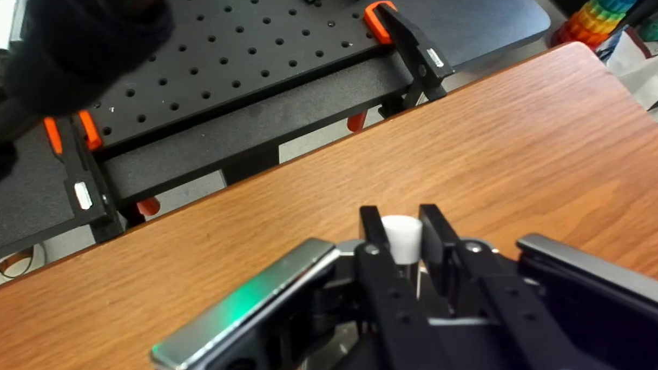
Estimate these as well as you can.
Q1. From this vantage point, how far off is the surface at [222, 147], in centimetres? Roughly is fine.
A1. About 31 centimetres.

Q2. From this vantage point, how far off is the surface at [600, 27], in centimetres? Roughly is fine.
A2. About 121 centimetres.

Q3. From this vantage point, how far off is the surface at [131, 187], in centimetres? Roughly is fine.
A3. About 29 centimetres.

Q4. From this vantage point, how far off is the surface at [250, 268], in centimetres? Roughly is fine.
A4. About 25 centimetres.

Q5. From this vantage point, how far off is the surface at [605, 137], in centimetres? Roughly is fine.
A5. About 32 centimetres.

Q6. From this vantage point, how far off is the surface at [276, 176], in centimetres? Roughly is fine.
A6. About 28 centimetres.

